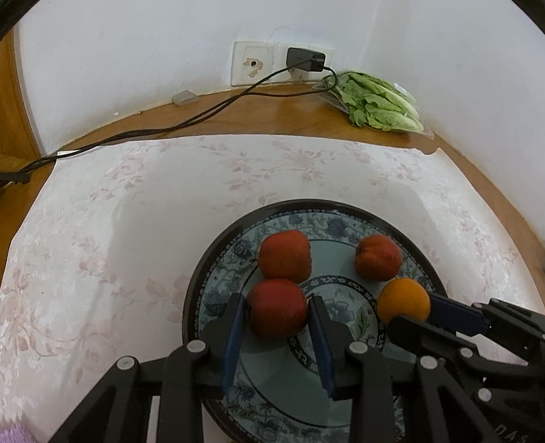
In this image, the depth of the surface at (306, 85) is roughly 46.8 centimeters.
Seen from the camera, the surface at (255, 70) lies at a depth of 37.8 centimeters.
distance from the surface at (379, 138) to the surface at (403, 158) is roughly 6.2 centimeters
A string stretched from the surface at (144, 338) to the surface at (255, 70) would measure 44.1 centimeters.
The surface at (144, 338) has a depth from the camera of 10.8 centimeters.
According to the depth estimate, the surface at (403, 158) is 30.1 centimeters from the camera.
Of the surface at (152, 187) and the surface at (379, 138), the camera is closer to the surface at (152, 187).
